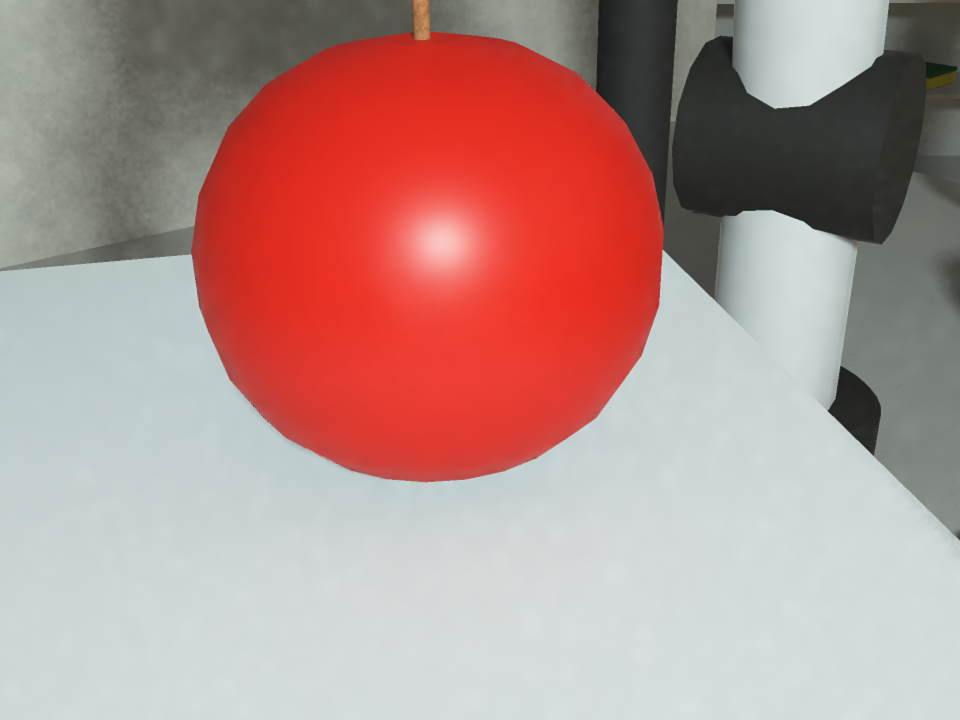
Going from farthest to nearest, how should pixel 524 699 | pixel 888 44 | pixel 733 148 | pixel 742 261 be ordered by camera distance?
pixel 888 44 → pixel 742 261 → pixel 733 148 → pixel 524 699

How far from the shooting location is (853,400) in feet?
2.07

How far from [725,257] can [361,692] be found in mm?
495

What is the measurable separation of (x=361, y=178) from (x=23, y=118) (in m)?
0.86

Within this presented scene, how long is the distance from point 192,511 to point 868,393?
1.773ft

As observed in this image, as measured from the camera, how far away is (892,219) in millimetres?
574

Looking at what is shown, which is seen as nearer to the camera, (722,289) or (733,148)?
(733,148)

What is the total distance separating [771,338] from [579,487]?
0.44 metres

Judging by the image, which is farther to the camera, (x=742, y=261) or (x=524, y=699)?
(x=742, y=261)

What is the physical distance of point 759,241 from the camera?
0.57m

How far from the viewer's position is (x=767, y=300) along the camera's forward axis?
1.910 ft

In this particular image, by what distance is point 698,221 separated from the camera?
1.01 meters

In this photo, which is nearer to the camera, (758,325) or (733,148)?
(733,148)

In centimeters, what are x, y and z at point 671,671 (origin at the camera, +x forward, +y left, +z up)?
(13.7, -2.4, -3.9)

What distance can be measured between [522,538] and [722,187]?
17.03 inches

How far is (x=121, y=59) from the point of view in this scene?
93.1 centimetres

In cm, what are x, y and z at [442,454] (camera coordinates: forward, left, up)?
(15.4, 0.5, -1.3)

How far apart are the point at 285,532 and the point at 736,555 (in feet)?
0.22

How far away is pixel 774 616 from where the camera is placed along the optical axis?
5.76 inches

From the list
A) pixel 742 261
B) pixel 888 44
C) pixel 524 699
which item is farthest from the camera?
pixel 888 44

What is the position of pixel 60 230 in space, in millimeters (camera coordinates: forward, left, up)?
(954, 367, 113)

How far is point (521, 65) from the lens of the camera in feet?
0.50

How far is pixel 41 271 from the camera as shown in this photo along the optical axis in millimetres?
263
